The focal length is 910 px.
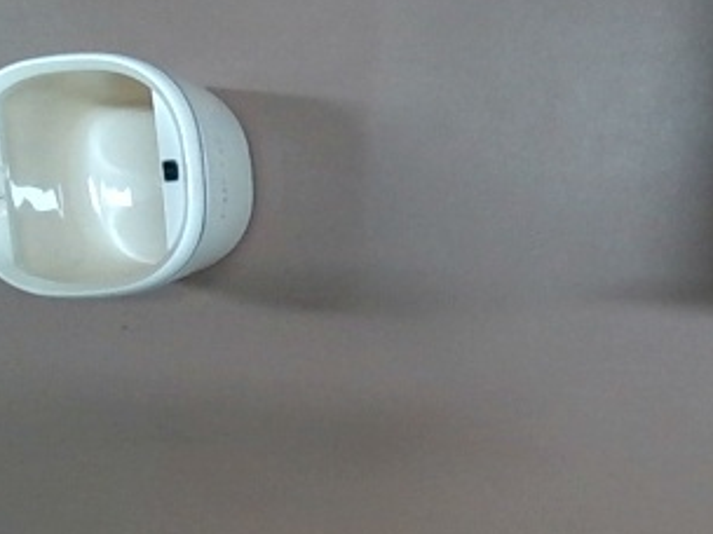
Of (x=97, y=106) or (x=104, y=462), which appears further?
(x=104, y=462)

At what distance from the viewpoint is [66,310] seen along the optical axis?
2.180 ft

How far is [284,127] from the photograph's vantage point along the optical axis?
62.5 cm

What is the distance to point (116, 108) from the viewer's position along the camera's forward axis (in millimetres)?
621

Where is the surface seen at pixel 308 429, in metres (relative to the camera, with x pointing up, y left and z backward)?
(-0.115, 0.032, -0.645)

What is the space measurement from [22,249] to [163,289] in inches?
5.12

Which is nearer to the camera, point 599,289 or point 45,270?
point 45,270

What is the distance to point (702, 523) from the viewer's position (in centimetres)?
60.5

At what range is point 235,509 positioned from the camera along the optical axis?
660 millimetres

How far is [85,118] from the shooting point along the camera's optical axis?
615mm

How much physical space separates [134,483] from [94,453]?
0.036m

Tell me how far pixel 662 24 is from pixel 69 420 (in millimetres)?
494

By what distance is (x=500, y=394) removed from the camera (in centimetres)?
61.9

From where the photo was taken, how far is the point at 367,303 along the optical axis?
628 mm

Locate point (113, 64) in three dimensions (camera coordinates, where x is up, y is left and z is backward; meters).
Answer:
(0.107, 0.126, -0.501)

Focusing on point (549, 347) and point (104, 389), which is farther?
point (104, 389)

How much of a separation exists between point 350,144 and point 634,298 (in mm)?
219

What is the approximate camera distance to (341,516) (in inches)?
25.49

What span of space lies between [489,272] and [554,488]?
0.524 ft

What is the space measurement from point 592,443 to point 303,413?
203 millimetres

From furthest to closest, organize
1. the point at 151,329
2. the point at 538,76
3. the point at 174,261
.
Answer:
1. the point at 151,329
2. the point at 538,76
3. the point at 174,261

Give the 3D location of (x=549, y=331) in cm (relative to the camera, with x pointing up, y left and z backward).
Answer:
(-4.4, -13.3, -60.9)

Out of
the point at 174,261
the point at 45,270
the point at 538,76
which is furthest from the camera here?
the point at 538,76
